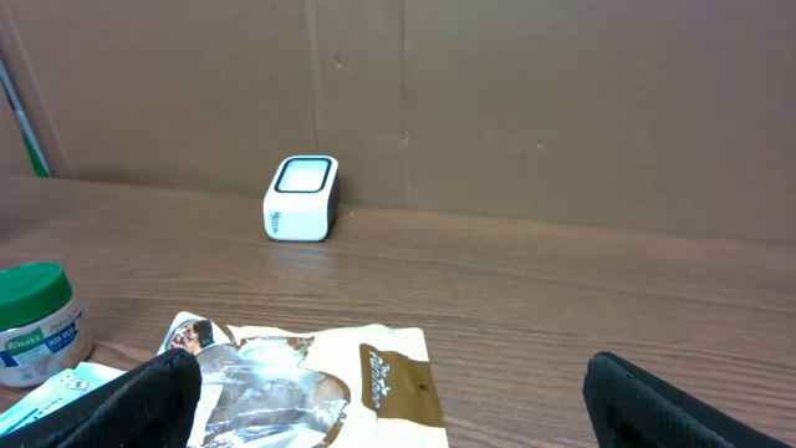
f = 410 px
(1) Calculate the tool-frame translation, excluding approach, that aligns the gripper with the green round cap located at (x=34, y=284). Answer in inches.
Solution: Go 11.4 inches left and 4.2 inches down.
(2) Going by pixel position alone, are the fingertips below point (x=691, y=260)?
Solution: Yes.
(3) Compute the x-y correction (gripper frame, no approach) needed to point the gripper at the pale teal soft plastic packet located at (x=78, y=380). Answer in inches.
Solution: Shift 9.5 inches left and 6.5 inches down.
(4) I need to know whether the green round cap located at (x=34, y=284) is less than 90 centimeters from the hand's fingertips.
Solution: yes
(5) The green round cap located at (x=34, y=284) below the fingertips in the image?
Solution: No.
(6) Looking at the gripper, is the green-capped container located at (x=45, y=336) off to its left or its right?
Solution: It's left for the green-capped container located at (x=45, y=336).
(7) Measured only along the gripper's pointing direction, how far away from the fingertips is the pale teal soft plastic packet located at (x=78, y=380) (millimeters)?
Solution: Roughly 154 millimeters.
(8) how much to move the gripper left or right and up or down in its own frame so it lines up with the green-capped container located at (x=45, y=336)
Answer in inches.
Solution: Go 11.1 inches left and 5.7 inches down.
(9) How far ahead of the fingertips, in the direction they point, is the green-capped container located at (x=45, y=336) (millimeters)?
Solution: 181 millimeters forward.
